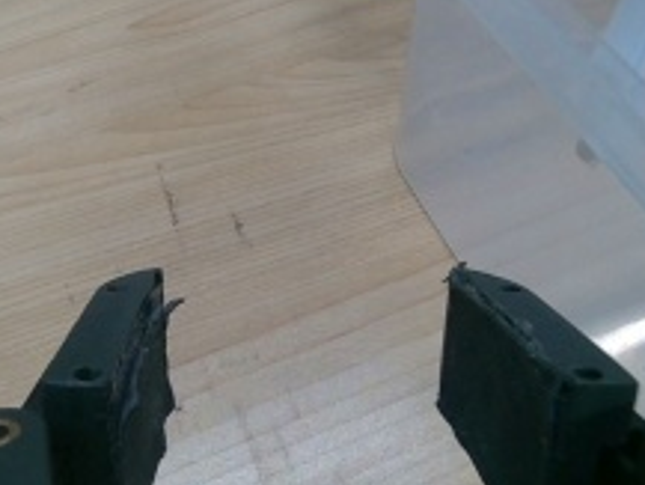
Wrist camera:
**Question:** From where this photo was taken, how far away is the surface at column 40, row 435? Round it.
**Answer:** 6 centimeters

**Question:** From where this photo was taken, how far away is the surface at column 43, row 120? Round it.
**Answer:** 26 centimeters

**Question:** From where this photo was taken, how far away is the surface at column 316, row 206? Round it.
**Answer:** 24 centimeters

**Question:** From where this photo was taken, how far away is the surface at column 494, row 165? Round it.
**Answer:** 19 centimeters

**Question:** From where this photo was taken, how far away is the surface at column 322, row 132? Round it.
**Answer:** 25 centimeters

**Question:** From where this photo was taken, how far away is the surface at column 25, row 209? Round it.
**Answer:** 23 centimeters

